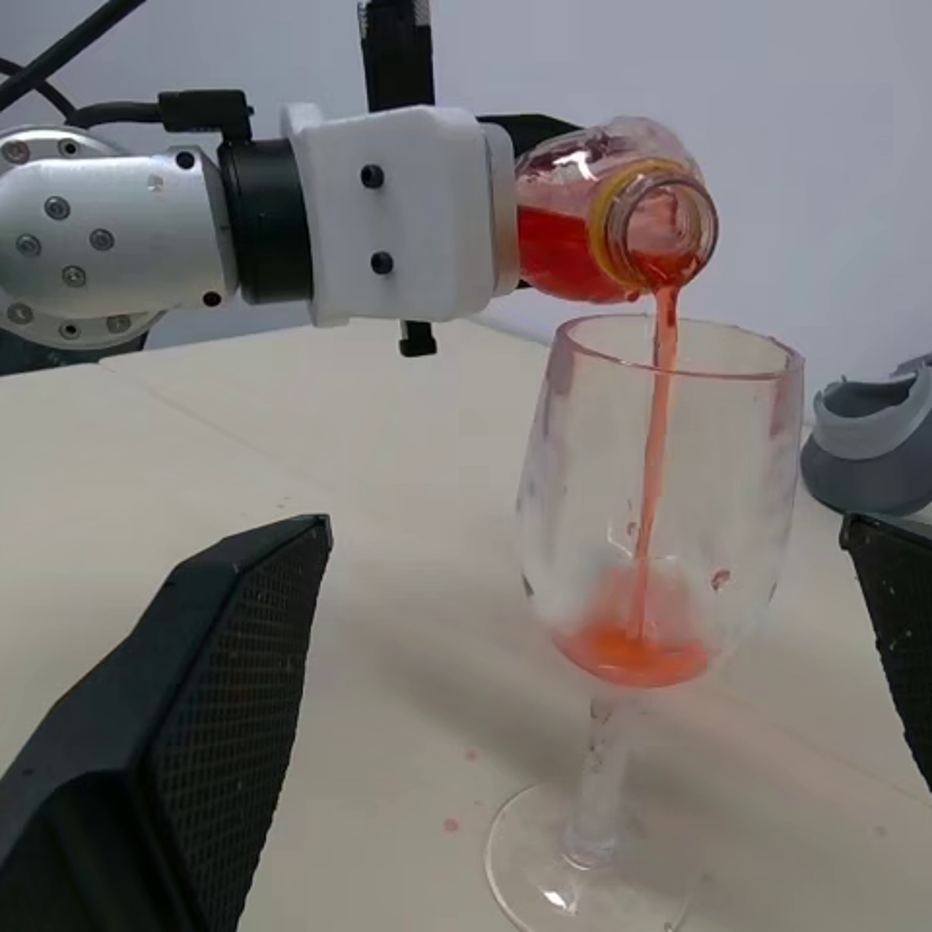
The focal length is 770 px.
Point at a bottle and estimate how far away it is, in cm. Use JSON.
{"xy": [618, 222], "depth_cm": 19.6}
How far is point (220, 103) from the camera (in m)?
0.21
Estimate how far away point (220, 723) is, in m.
0.07
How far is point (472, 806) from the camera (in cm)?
28.2
